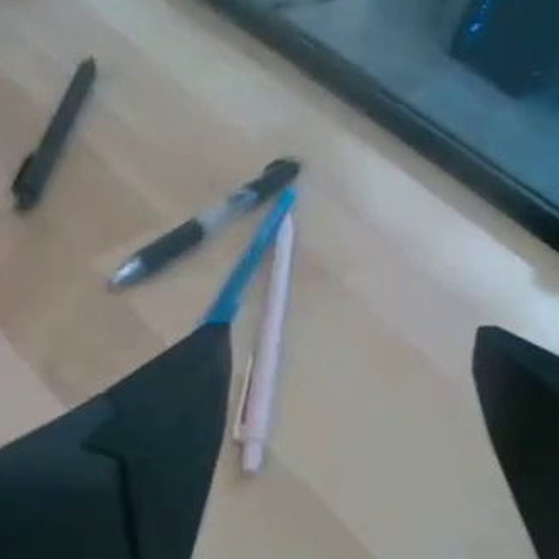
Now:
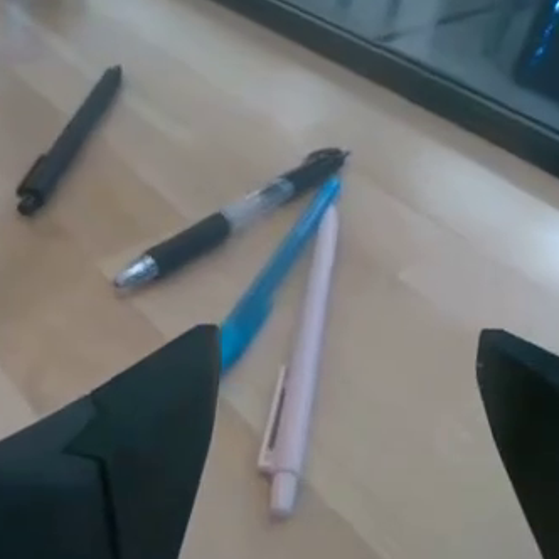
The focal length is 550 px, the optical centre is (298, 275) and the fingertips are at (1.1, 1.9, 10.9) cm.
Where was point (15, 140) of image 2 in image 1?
out of view
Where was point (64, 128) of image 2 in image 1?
[48, 127]
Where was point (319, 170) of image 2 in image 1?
[277, 180]
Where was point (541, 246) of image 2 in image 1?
[454, 253]
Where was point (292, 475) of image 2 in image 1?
[259, 443]
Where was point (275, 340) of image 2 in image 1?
[244, 333]
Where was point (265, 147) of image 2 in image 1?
[228, 149]
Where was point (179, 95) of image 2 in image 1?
[148, 90]
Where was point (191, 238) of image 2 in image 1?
[171, 241]
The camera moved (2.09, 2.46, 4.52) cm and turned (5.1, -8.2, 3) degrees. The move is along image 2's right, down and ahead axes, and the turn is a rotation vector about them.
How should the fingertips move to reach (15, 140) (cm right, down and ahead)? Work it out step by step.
Same point in image 1: out of view, so can't triangulate
Depth ≈ 26.9 cm
Right of the camera ≈ -14.0 cm
Down from the camera ≈ -6.6 cm
Offset = (right, down, depth) - fingertips = (-14.0, -6.6, 26.9) - (1.1, 1.9, 10.9) = (-15.1, -8.5, 16.0) cm
Between the fingers? no
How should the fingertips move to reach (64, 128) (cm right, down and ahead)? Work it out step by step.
Same point in image 1: (48, 127)
Lens distortion: small
Corrected for the turn = (48, 127) rotated by (-5.1, 8.2, -3) degrees = (136, 195)
Shift in x = 136 - 64 = 72 px
Pixels from centre = 136 - 298 = -162 px
Depth = (focal length * move right - pixels from centre * move ahead) / shift = (550 * 2.09 - (-162) * 4.52) / 72 = (1149.5 - (-732.24)) / 72 = 1881.74 / 72 = 26.1 cm
Right of the camera = (x - centre x) * depth / focal length = (64 - 298) * 26.1 / 550 = -11.1 cm
Down from the camera = (y - centre y) * depth / focal length = (128 - 275) * 26.1 / 550 = -7.0 cm
Offset = (right, down, depth) - fingertips = (-11.1, -7.0, 26.1) - (1.1, 1.9, 10.9) = (-12.2, -8.9, 15.2) cm
Between the fingers? no
